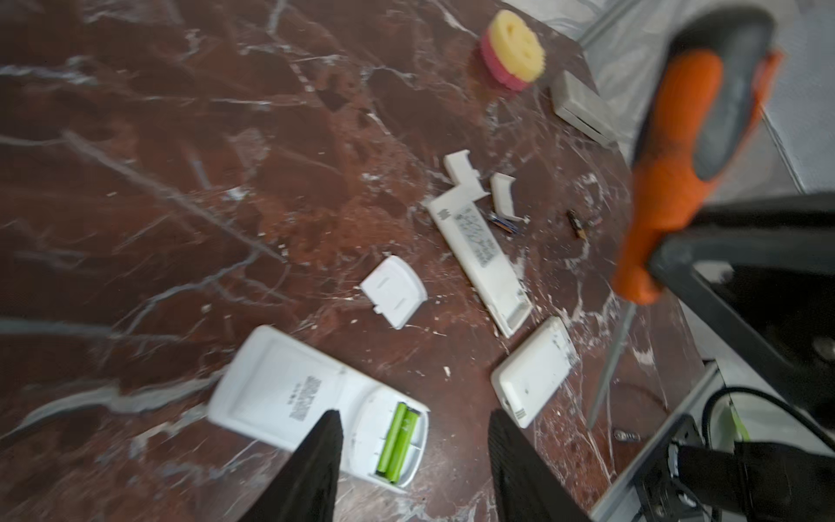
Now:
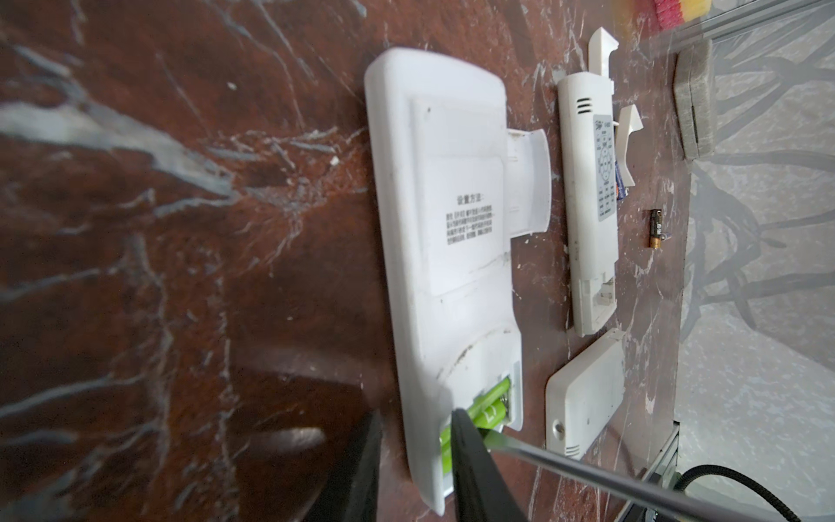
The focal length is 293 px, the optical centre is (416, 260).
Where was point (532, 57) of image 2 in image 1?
[402, 208]
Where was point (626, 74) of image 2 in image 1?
[491, 150]
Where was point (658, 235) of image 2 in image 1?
[580, 227]
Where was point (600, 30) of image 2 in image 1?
[447, 157]
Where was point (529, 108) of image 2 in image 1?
[410, 234]
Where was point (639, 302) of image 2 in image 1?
[583, 284]
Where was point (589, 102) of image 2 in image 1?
[446, 211]
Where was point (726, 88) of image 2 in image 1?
[619, 71]
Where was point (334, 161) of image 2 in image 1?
[314, 327]
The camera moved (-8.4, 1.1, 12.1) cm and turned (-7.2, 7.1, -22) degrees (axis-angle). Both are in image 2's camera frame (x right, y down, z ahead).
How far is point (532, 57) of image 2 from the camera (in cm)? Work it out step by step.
Match in image 1: (402, 208)
Lens distortion: small, but non-square pixels can throw off triangulation
Depth ~ 15.8 cm
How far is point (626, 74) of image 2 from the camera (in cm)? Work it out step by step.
Match in image 1: (491, 150)
Lens distortion: small, but non-square pixels can throw off triangulation
Depth ~ 26.5 cm
